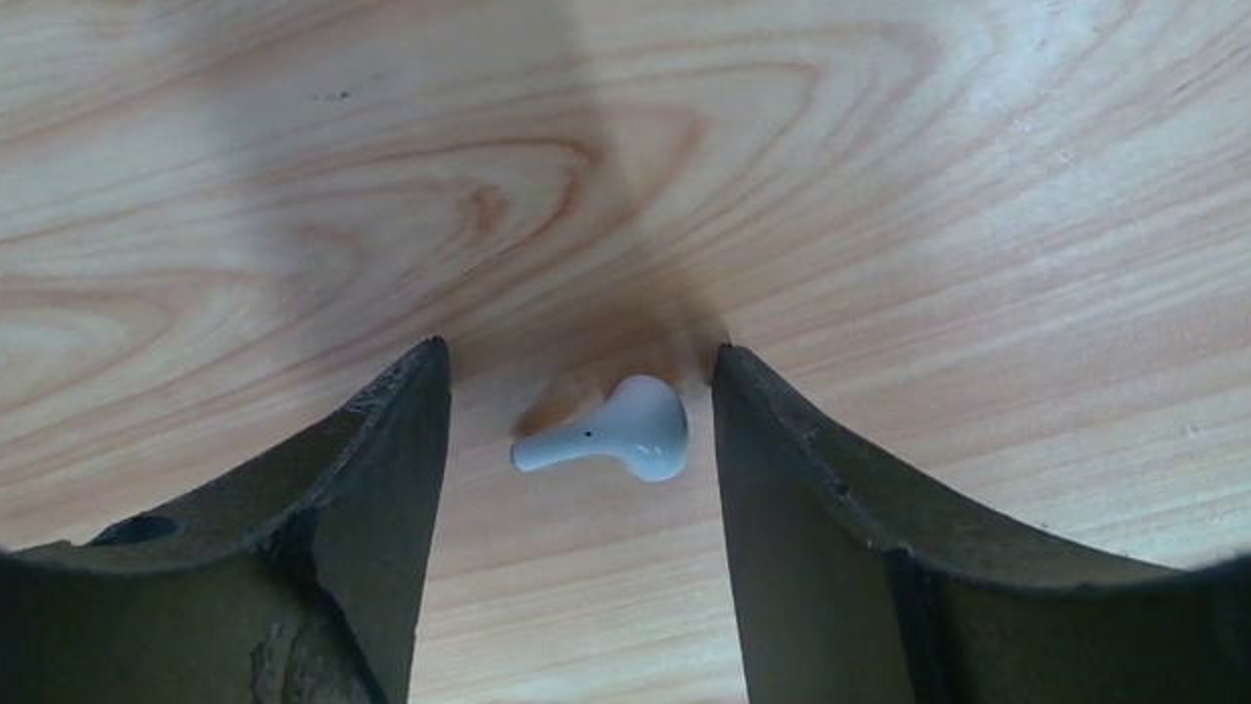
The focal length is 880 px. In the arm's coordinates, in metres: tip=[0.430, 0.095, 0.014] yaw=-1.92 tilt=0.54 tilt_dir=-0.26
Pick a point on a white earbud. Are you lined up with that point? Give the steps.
White earbud: pixel (635, 427)
Going straight down, the gripper lands at: (582, 353)
Offset right in the image ≈ 0.009 m
Offset up in the image ≈ -0.008 m
Image right, in the arm's axes = (cos(yaw), sin(yaw)) = (cos(-1.92), sin(-1.92)) = (-0.342, -0.940)
Image up, in the arm's axes = (-sin(yaw), cos(yaw)) = (0.940, -0.342)
Move = offset right * image right + offset up * image up = 0.009 * (-0.342, -0.940) + (-0.008) * (0.940, -0.342) = (-0.011, -0.006) m
Goal = tip + move = (0.430, 0.095) + (-0.011, -0.006) = (0.419, 0.089) m
Length of the move = sqrt((-0.011)^2 + (-0.006)^2) = 0.013 m
Lined up (within 0.02 m)? 0.013 < 0.02, so yes
